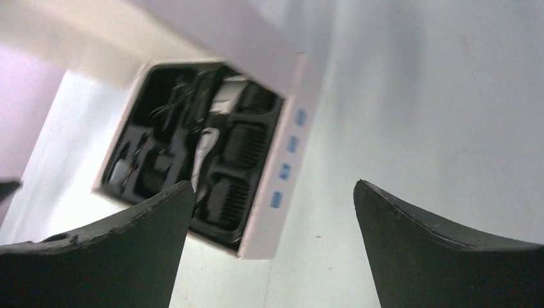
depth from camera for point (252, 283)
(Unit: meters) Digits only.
0.28
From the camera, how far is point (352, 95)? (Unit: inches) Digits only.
12
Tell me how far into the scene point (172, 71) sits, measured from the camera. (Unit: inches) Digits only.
15
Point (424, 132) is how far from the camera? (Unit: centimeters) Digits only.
25
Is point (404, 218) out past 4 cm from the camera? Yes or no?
yes
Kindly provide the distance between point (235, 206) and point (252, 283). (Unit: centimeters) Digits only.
9
